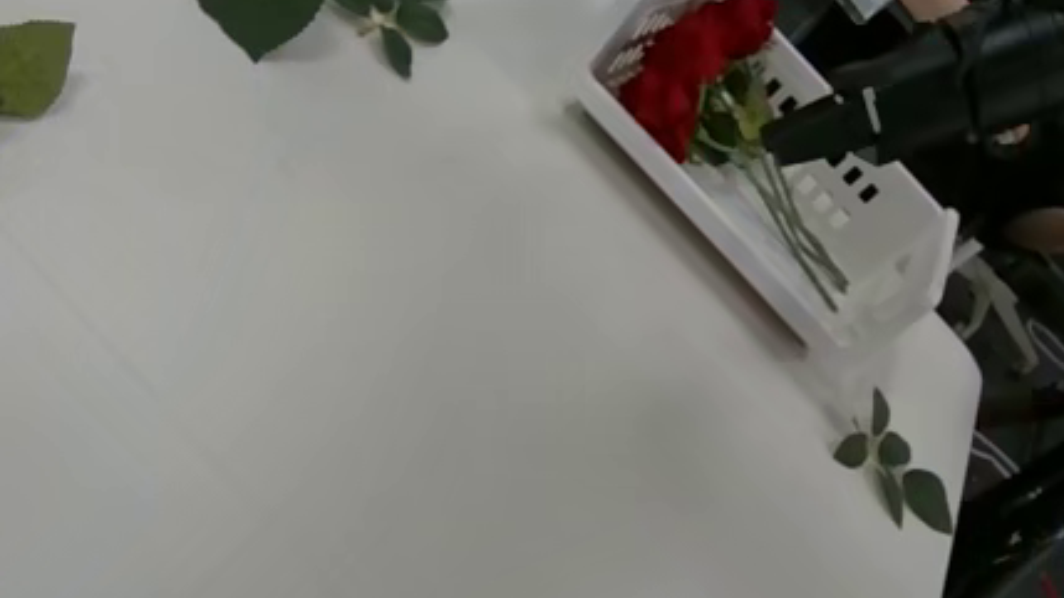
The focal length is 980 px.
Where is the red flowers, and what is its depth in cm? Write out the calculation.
Pixel: (698, 68)
Opposite edges: (655, 32), (720, 78)
Apparent size = √((720 − 655)² + (78 − 32)²) = 80 px
True size ≈ 7.4 cm
Depth = focal length × true size ÷ apparent size = 980 × 7.4 ÷ 80 = 90.7 cm
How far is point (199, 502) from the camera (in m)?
0.413
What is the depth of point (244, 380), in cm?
46.3
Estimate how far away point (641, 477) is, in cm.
61.6
